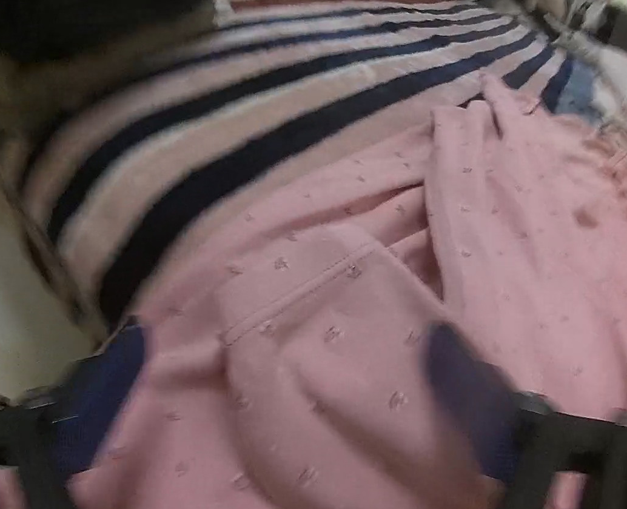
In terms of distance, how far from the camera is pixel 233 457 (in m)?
0.12

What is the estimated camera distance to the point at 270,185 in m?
0.20

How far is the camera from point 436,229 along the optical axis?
0.17 m

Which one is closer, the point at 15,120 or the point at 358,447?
the point at 358,447

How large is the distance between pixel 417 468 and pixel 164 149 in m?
0.20

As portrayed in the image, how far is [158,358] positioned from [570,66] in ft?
3.40

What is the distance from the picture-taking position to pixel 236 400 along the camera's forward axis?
0.12 meters

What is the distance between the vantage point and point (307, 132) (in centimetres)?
23.7

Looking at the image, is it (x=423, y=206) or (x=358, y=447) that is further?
(x=423, y=206)

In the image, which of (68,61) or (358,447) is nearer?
(358,447)

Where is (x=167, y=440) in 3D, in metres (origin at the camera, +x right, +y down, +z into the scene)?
(-0.051, 0.068, 0.115)

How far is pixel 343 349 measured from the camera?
13.1 centimetres

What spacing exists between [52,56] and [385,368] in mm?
256

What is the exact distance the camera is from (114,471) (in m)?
0.10

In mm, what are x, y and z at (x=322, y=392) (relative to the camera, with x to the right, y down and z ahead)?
(4, 47, 122)

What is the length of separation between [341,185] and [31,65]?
0.693ft

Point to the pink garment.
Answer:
[353,344]

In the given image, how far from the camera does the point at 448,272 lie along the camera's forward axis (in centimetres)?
15.4
